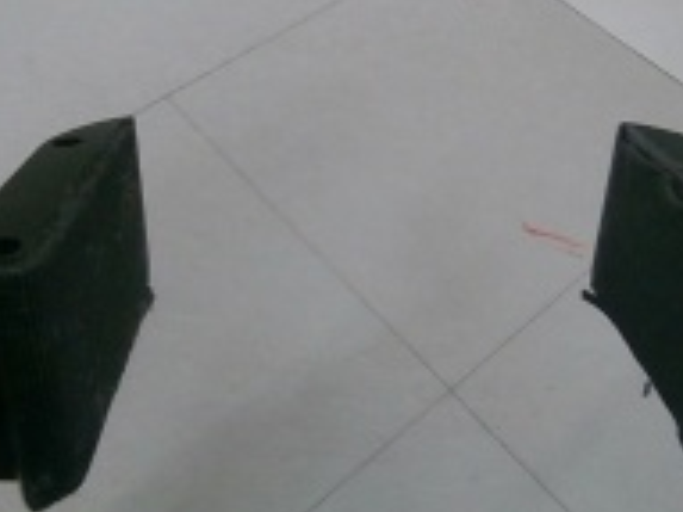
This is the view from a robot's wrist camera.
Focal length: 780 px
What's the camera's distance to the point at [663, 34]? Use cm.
Approx. 19.7 centimetres.

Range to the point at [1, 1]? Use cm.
Approx. 19.0 centimetres.

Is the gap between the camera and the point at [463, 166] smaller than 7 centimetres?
No.

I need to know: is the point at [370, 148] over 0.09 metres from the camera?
Yes.

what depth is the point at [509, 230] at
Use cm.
Approx. 16.2 centimetres.

